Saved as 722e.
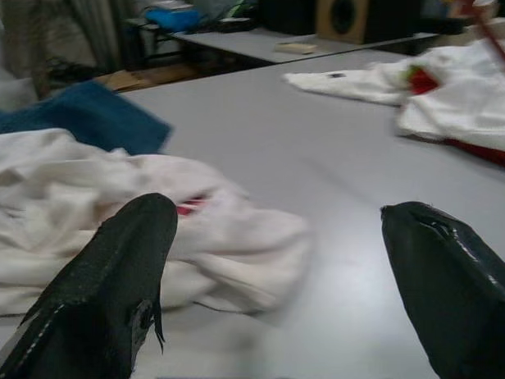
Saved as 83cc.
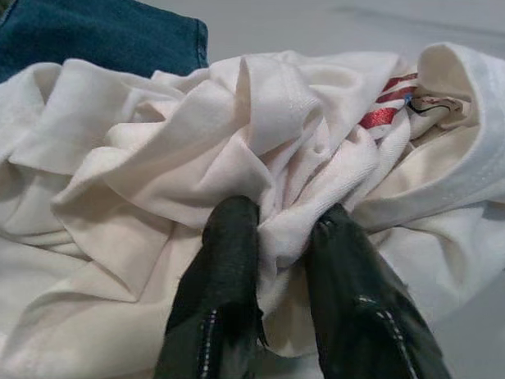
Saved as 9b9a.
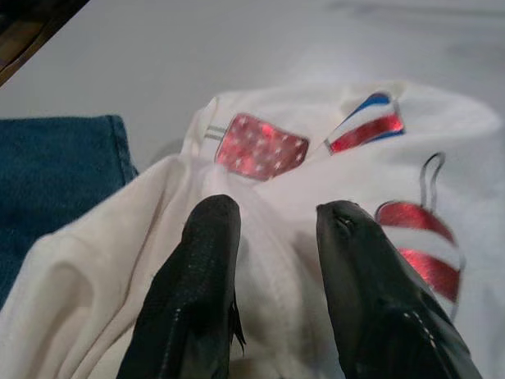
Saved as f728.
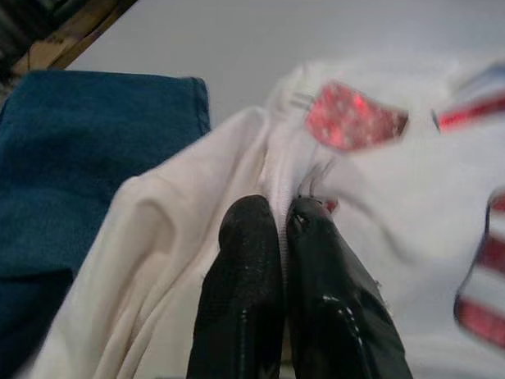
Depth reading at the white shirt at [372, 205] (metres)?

0.122 m.

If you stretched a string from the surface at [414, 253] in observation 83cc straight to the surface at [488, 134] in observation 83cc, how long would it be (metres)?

0.037 m.

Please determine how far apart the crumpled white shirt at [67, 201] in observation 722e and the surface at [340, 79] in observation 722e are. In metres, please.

0.605 m.

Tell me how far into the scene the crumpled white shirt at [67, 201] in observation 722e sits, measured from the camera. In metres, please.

0.218 m.

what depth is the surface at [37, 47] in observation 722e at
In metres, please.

1.074 m.

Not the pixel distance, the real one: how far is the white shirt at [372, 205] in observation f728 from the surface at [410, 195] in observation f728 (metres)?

0.016 m.

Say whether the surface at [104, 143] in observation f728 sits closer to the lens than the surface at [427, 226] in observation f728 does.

No.

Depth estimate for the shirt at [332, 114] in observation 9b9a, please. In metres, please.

0.185 m.

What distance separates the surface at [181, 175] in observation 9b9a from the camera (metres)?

0.139 m.

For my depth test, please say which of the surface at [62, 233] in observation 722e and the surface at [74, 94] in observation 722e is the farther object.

The surface at [74, 94] in observation 722e.

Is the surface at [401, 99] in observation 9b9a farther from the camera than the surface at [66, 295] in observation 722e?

Yes.

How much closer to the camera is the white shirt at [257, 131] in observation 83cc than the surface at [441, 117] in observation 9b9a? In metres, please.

0.065 m.

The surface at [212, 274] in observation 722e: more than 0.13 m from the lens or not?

Yes.

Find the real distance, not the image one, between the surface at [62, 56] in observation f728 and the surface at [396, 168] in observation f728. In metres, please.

1.138 m.

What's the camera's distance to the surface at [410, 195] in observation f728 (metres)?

0.124 m.

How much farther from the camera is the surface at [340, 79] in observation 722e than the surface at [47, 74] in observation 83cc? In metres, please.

0.561 m.

